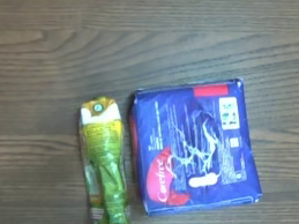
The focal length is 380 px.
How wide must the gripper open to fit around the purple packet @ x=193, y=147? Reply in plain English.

It measures about 123 millimeters.

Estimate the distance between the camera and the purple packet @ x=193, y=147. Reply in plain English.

Its depth is about 380 millimeters.

